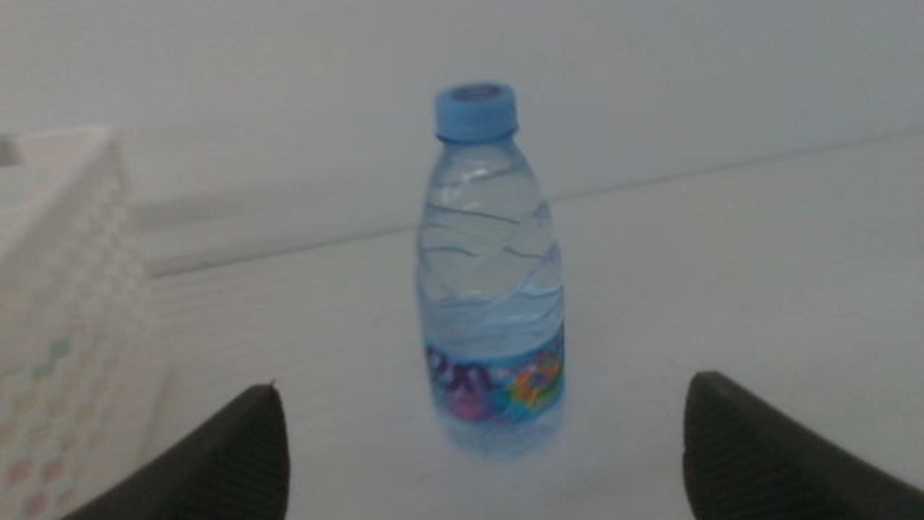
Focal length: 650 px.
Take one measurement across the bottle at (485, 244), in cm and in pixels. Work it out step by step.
Physical span ≈ 16.9 cm
Opposite edges: (472, 84), (503, 457)
Apparent span = √((503 - 472)² + (457 - 84)²) = 374 px
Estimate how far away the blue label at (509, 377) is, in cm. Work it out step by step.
Physical span ≈ 5.9 cm
Opposite edges: (432, 387), (561, 372)
Apparent span = √((561 - 432)² + (387 - 372)²) = 130 px
Depth = focal length × physical span / apparent span = 650 × 5.9 / 130 = 29.5 cm
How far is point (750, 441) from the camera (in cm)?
9.4
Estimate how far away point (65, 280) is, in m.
0.250
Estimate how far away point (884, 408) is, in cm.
30.8
